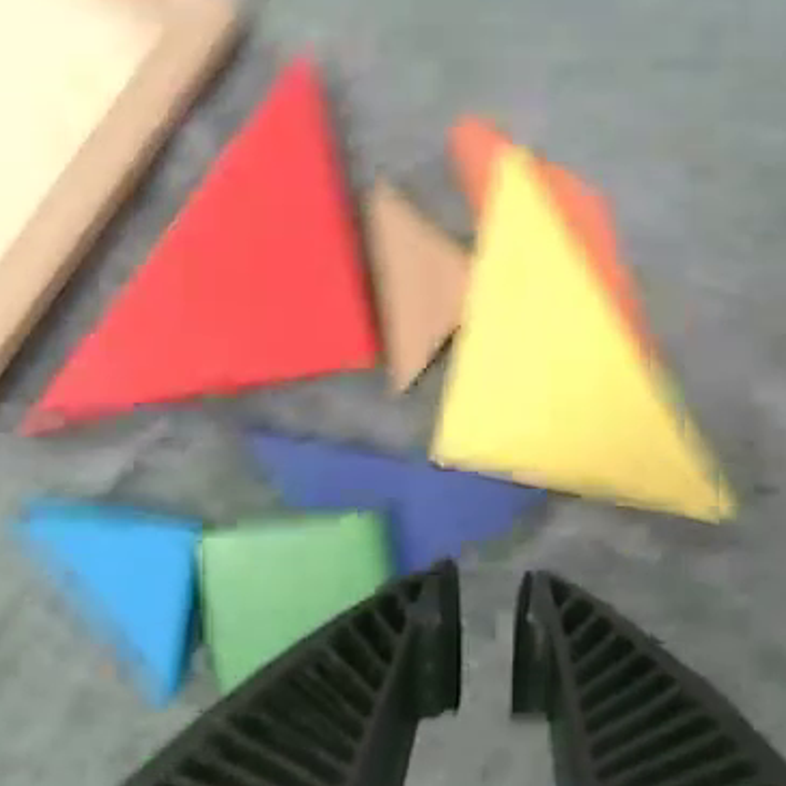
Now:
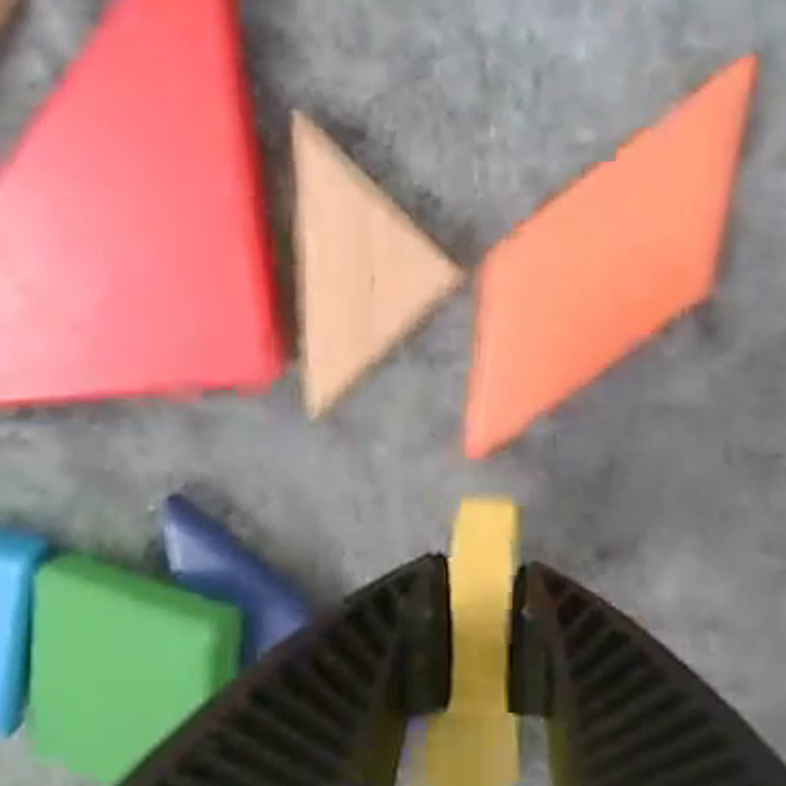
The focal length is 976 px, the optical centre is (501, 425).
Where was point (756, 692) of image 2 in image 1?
[783, 568]
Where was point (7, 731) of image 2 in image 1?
[177, 684]
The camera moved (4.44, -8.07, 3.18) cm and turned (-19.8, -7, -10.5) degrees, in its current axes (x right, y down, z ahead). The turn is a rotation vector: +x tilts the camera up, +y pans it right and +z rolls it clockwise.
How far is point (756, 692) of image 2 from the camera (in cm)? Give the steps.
Same point in image 1: (783, 568)
Lens distortion: small
Corrected for the turn = (783, 568) rotated by (19.8, 7, 10.5) degrees = (917, 291)
Shift in y = 291 - 692 = -401 px
Pixels from centre = 291 - 425 = -134 px
Depth = (focal length * move down - pixels from centre * move ahead) / shift = (976 * (-8.07) - (-134) * 3.18) / (-401) = (-7876.32 - (-426.12)) / (-401) = -7450.2 / (-401) = 18.6 cm
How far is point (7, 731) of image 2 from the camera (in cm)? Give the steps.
Same point in image 1: (177, 684)
Lens distortion: small
Corrected for the turn = (177, 684) rotated by (19.8, 7, 10.5) degrees = (301, 290)
Shift in y = 290 - 731 = -441 px
Pixels from centre = 290 - 425 = -135 px
Depth = (focal length * move down - pixels from centre * move ahead) / shift = (976 * (-8.07) - (-135) * 3.18) / (-441) = (-7876.32 - (-429.3)) / (-441) = -7447.02 / (-441) = 16.9 cm
